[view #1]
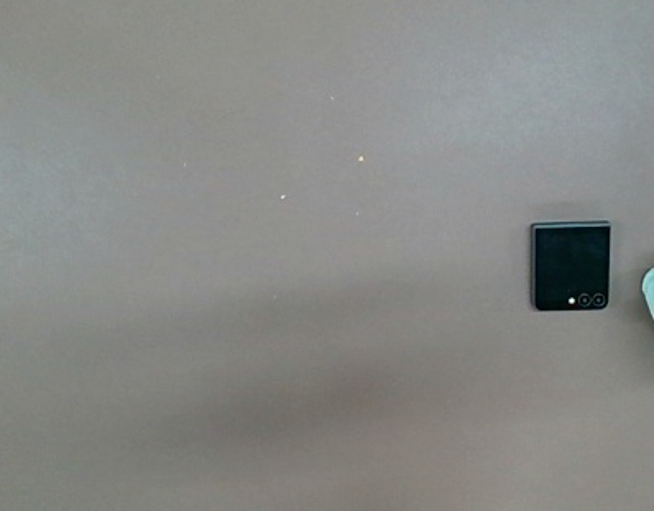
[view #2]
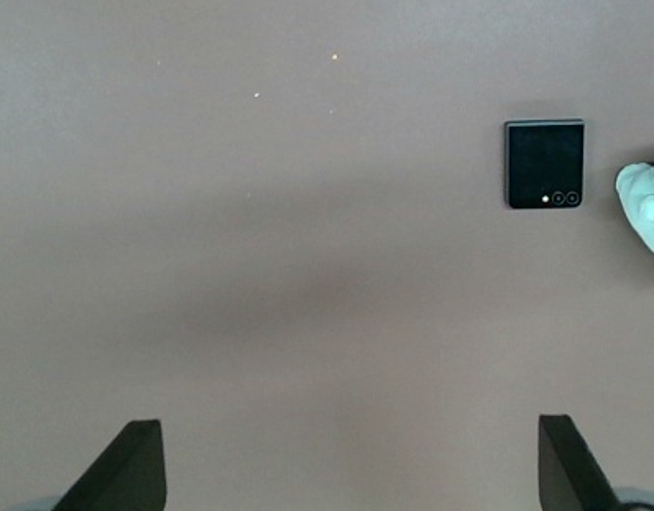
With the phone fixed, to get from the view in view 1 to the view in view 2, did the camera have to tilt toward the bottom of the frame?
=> Yes.
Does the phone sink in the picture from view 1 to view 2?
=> No.
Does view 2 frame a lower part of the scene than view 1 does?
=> Yes.
